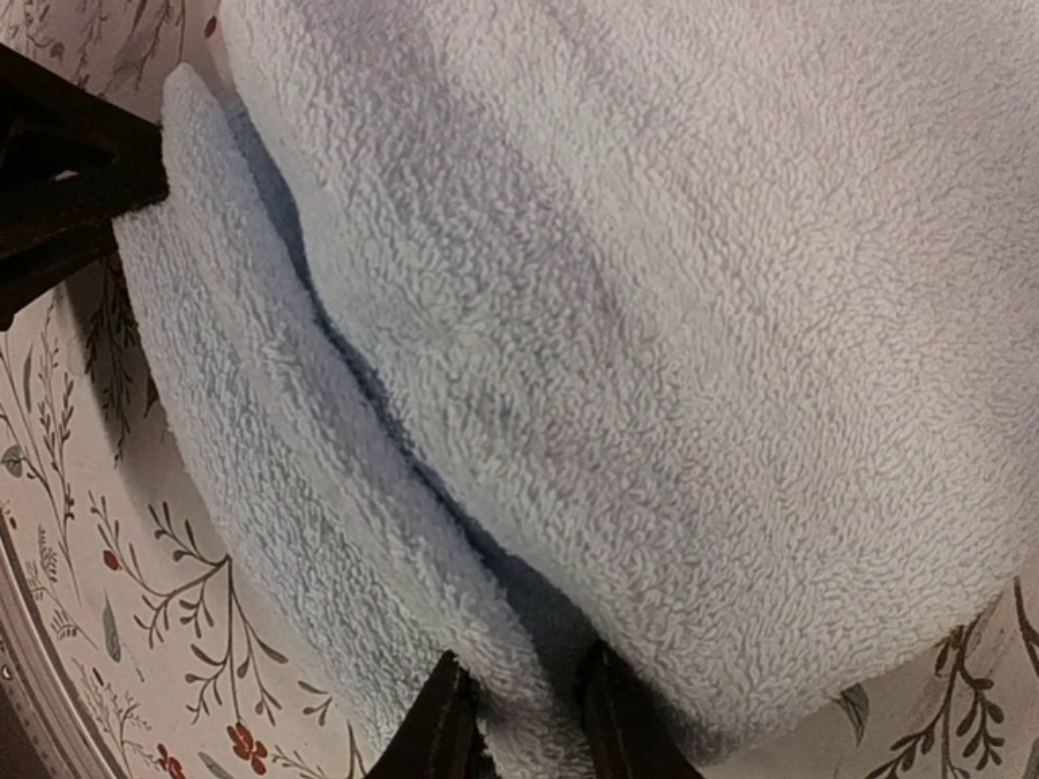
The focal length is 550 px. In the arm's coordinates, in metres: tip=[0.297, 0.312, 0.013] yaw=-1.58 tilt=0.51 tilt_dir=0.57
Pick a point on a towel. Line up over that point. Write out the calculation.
Towel: at (622, 315)
Where the gripper would land: (529, 668)
Error right in the image ~ 0.017 m
Error up in the image ~ 0.062 m
Image right, in the arm's axes = (cos(yaw), sin(yaw)) = (cos(-1.58), sin(-1.58)) = (-0.009, -1.000)
Image up, in the arm's axes = (-sin(yaw), cos(yaw)) = (1.000, -0.009)
Move = error right * image right + error up * image up = 0.017 * (-0.009, -1.000) + 0.062 * (1.000, -0.009) = (0.062, -0.018) m
New position = tip + move = (0.297, 0.312) + (0.062, -0.018) = (0.359, 0.294) m
Length of the move = sqrt(0.062**2 + (-0.018)**2) = 0.065 m
Lined up before moving (within 0.02 m)? 0.065 >= 0.02, so no
